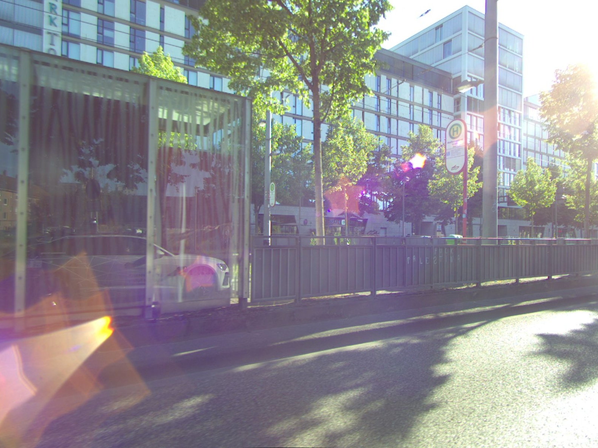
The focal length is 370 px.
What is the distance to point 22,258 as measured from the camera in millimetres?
3638

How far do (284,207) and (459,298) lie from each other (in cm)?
4091

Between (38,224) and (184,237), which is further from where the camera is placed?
(184,237)

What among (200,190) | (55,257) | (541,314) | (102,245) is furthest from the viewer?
(541,314)

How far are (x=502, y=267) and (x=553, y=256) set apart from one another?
2.24 meters

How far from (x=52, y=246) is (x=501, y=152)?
258 feet

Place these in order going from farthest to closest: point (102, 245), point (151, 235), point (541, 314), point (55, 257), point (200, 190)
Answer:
point (541, 314), point (200, 190), point (151, 235), point (102, 245), point (55, 257)

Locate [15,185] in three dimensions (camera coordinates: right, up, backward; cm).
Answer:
(-276, 36, -353)

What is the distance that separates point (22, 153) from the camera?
143 inches

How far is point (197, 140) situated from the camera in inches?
182

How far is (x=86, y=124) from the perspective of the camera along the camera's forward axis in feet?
13.1

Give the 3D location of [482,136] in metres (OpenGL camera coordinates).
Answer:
(4.32, 1.98, -8.81)

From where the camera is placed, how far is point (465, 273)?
7402 millimetres

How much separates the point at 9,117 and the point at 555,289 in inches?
399

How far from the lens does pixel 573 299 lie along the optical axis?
8086 millimetres

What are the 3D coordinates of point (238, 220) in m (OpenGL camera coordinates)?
(-0.82, 0.05, -4.89)

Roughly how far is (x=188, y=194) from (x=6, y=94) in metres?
2.03

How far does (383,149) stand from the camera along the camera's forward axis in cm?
3595

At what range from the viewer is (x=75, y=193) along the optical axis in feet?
12.9

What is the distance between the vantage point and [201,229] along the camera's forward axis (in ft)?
15.4

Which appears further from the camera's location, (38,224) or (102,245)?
(102,245)

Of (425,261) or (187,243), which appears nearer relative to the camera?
(187,243)

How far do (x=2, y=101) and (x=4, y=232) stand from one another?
1248 mm
